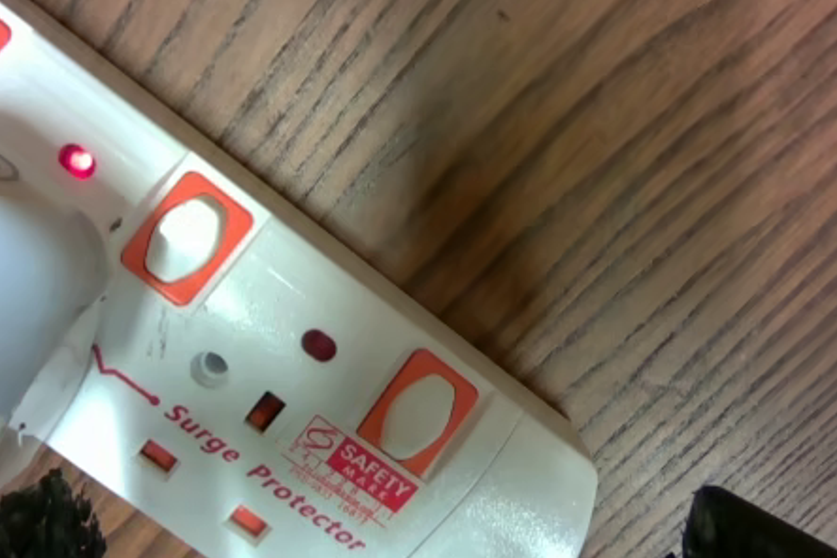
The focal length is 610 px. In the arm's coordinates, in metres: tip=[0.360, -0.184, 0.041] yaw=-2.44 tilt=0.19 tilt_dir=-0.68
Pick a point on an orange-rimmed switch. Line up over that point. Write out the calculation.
Orange-rimmed switch: pixel (419, 413)
Spot straight below the gripper: (394, 443)
Offset right in the image ≈ 0.005 m
Offset up in the image ≈ 0.005 m
Image right, in the arm's axes = (cos(yaw), sin(yaw)) = (cos(-2.44), sin(-2.44)) = (-0.764, -0.645)
Image up, in the arm's axes = (-sin(yaw), cos(yaw)) = (0.645, -0.764)
Move = offset right × image right + offset up × image up = 0.005 × (-0.764, -0.645) + 0.005 × (0.645, -0.764) = (-0.001, -0.007) m
Target = tip + move = (0.360, -0.184) + (-0.001, -0.007) = (0.359, -0.191) m
Length of the move = √((-0.001)² + (-0.007)²) = 0.007 m
Lined up to begin with (within 0.02 m)? 0.007 < 0.02, so yes
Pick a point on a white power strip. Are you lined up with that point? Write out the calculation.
White power strip: pixel (289, 415)
Spot straight below the gripper: (394, 443)
Offset right in the image ≈ -0.021 m
Offset up in the image ≈ 0.005 m
Image right, in the arm's axes = (cos(yaw), sin(yaw)) = (cos(-2.44), sin(-2.44)) = (-0.764, -0.645)
Image up, in the arm's axes = (-sin(yaw), cos(yaw)) = (0.645, -0.764)
Move = offset right × image right + offset up × image up = -0.021 × (-0.764, -0.645) + 0.005 × (0.645, -0.764) = (0.019, 0.010) m
Target = tip + move = (0.360, -0.184) + (0.019, 0.010) = (0.379, -0.174) m
Length of the move = √(0.019² + 0.010²) = 0.021 m
Lined up (within 0.02 m)? 0.021 ≥ 0.02, so no
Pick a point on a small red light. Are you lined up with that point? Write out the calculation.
Small red light: pixel (76, 159)
Spot straight below the gripper: (394, 443)
Offset right in the image ≈ -0.058 m
Offset up in the image ≈ 0.053 m
Image right, in the arm's axes = (cos(yaw), sin(yaw)) = (cos(-2.44), sin(-2.44)) = (-0.764, -0.645)
Image up, in the arm's axes = (-sin(yaw), cos(yaw)) = (0.645, -0.764)
Move = offset right × image right + offset up × image up = -0.058 × (-0.764, -0.645) + 0.053 × (0.645, -0.764) = (0.078, -0.003) m
Target = tip + move = (0.360, -0.184) + (0.078, -0.003) = (0.438, -0.187) m
Length of the move = √(0.078² + (-0.003)²) = 0.078 m
Lined up (within 0.02 m)? 0.078 ≥ 0.02, so no
